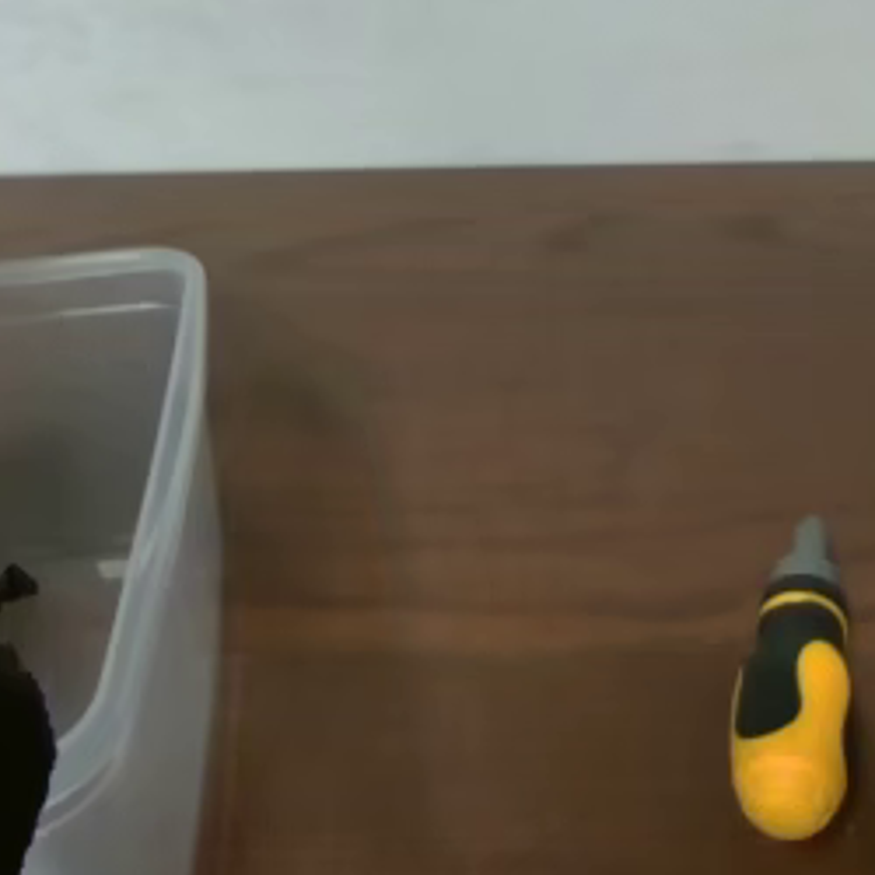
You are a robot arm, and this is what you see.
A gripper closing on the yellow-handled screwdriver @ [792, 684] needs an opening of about 26 mm.
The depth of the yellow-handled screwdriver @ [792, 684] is 273 mm.
